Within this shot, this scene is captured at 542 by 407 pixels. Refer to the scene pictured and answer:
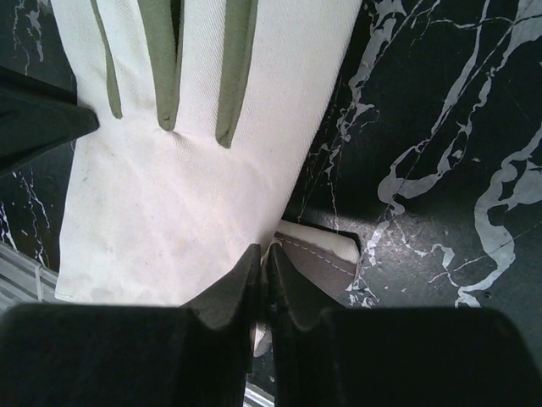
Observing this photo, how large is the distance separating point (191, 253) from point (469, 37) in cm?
15.9

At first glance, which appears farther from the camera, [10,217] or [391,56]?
[10,217]

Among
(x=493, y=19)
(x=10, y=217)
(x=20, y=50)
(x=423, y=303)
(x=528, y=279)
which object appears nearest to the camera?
(x=493, y=19)

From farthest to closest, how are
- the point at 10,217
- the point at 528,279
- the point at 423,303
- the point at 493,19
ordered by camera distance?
the point at 10,217, the point at 423,303, the point at 528,279, the point at 493,19

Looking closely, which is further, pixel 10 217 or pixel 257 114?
pixel 10 217

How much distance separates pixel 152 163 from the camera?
6.83 inches

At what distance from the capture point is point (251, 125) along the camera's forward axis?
13.9 centimetres

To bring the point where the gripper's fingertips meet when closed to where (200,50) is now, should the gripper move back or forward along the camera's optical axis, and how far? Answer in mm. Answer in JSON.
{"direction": "back", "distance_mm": 20}

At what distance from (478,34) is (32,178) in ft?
0.936

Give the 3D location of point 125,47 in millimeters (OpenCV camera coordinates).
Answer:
(-64, -70, 144)

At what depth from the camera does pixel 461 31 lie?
0.119 metres

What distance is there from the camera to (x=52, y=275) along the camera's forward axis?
288mm

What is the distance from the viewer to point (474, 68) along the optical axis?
12.1 centimetres

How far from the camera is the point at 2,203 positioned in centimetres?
27.3

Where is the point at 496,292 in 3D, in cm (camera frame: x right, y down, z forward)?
(10.3, 3.9, 15.0)

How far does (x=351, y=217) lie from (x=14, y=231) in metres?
0.288

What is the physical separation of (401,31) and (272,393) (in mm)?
235

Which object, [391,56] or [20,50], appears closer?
[391,56]

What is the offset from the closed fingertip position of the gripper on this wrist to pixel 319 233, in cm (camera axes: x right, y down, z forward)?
(2.7, -0.6, 2.0)

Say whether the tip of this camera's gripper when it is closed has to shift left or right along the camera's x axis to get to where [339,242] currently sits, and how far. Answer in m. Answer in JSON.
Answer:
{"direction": "right", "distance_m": 0.036}

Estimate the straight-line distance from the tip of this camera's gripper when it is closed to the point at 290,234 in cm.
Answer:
2.4

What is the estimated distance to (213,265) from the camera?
0.179 meters

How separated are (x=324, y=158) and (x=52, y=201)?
0.212 meters

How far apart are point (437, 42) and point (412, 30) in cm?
1.0

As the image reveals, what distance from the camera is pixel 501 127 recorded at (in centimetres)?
12.5

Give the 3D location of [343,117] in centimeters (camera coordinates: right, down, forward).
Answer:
(3.1, -3.9, 14.5)

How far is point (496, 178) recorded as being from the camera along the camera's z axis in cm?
13.2
